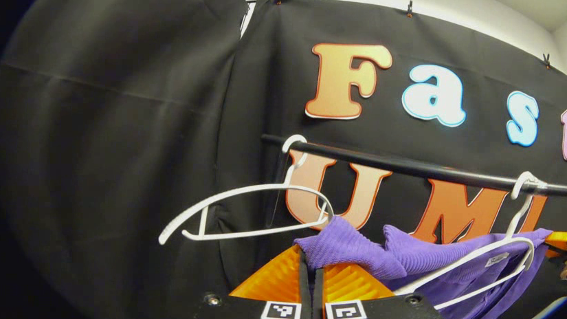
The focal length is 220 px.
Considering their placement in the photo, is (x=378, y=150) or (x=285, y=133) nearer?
(x=378, y=150)

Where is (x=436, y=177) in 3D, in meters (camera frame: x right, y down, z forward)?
(0.167, 0.026, 0.201)

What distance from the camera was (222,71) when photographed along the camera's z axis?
733 millimetres

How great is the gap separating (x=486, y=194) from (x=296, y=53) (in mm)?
847

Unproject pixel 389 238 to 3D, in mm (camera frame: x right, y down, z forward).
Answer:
(76, 69, 142)

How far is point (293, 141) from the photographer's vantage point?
336 mm

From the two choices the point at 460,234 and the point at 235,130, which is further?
the point at 235,130

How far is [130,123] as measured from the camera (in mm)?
437

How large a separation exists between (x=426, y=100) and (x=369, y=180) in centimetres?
33.7

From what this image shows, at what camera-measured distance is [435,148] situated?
0.53 meters

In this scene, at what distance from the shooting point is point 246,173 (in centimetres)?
79.0

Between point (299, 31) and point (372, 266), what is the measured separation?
2.767 ft

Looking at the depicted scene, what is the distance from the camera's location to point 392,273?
0.11 m

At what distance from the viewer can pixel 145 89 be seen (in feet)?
1.49

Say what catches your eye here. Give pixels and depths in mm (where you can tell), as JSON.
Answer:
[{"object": "purple knit garment", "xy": [418, 260]}, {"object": "black rail", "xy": [438, 170], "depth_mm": 199}, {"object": "empty white hanger", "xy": [245, 212]}]

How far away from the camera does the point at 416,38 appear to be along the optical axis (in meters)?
0.55

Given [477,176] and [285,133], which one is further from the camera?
[285,133]

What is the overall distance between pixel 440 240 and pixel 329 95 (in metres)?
0.65
